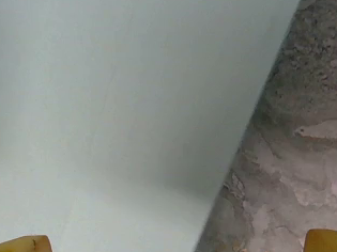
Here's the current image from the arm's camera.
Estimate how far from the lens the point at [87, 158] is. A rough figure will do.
13 centimetres
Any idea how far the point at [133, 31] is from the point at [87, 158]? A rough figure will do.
4 centimetres
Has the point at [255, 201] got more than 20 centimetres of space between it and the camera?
no
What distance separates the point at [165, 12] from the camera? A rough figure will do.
11 centimetres
